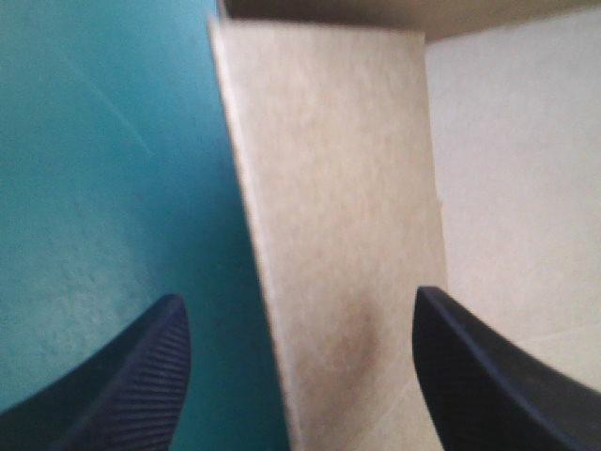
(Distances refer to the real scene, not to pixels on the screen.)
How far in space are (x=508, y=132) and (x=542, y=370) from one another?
159mm

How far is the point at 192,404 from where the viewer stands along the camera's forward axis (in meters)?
0.224

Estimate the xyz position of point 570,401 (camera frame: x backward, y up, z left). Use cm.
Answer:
(-6.9, -2.9, -4.0)

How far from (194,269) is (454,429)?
0.480 feet

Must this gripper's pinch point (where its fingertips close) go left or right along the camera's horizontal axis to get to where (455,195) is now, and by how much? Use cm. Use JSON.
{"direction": "right", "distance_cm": 7.3}

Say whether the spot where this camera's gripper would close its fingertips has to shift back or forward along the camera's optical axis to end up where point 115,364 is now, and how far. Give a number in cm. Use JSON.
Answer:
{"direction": "back", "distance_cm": 3.7}

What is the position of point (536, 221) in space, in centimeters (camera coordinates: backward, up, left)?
(-22.1, -0.9, -11.3)

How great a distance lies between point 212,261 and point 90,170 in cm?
6.8

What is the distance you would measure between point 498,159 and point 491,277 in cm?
5.6

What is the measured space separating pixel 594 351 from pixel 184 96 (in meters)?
0.231

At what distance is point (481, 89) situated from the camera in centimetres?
21.2

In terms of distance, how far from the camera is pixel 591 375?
9.12 inches

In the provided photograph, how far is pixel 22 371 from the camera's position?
8.63 inches

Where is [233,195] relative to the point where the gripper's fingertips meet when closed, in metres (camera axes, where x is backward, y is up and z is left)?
(-0.093, 0.035, 0.031)

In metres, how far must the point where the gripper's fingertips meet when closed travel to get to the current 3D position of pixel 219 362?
0.119

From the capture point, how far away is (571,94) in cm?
21.4

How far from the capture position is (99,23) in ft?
0.655

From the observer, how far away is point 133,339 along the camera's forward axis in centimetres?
9.2

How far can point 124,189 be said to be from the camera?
0.210 m

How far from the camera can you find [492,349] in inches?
3.39

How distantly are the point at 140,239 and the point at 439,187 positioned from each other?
140 millimetres

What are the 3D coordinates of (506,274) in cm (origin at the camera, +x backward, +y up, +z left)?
(-22.3, -3.5, -10.0)
